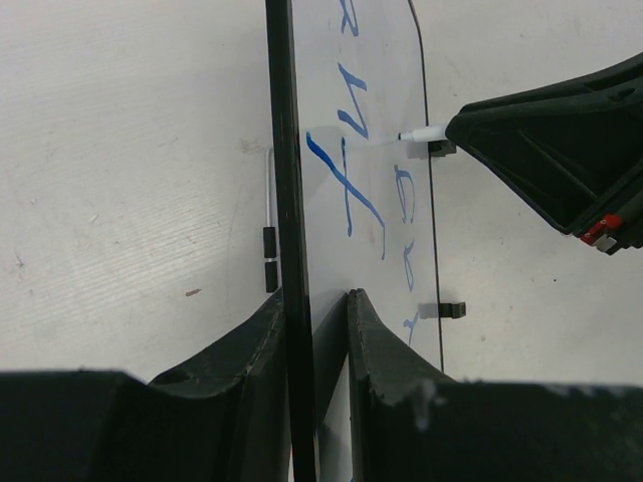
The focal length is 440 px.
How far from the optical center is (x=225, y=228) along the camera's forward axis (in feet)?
1.194

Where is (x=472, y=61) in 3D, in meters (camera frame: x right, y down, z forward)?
(0.151, -0.179, 0.428)

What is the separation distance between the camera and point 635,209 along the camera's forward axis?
0.183 meters

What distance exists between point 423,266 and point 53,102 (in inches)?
12.04

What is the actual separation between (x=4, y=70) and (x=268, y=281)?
0.832ft

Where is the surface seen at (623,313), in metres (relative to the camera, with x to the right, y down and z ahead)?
(0.334, 0.080, 0.462)

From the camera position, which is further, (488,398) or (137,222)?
(137,222)

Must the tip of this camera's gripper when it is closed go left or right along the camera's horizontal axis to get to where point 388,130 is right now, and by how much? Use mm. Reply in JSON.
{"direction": "right", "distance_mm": 36}

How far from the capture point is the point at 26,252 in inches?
12.92

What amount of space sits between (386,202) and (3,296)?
0.293m

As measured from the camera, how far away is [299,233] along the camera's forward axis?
0.114m

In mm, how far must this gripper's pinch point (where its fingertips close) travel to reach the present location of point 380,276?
50

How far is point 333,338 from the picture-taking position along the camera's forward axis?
0.426 feet

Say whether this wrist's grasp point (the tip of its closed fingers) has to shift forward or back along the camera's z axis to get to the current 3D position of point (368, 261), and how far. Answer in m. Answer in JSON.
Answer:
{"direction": "forward", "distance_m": 0.028}

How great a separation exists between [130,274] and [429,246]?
0.787 ft

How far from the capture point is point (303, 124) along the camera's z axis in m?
0.122

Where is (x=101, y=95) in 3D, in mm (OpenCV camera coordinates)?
(-172, -114, 346)

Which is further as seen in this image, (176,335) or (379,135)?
(176,335)

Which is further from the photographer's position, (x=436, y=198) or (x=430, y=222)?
(x=436, y=198)

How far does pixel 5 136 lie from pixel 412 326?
0.324 meters

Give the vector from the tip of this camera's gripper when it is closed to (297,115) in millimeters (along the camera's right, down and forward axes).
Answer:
(-7, -53, -31)

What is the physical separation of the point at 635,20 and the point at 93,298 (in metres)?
0.629

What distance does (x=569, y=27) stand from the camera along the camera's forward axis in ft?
1.508

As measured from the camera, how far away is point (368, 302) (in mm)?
121

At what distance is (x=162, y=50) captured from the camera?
358 mm

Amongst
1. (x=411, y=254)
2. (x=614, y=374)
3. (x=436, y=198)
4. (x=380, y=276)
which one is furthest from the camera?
(x=614, y=374)

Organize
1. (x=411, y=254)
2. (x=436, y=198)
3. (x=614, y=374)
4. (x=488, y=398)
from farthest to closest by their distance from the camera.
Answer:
(x=614, y=374) → (x=436, y=198) → (x=411, y=254) → (x=488, y=398)
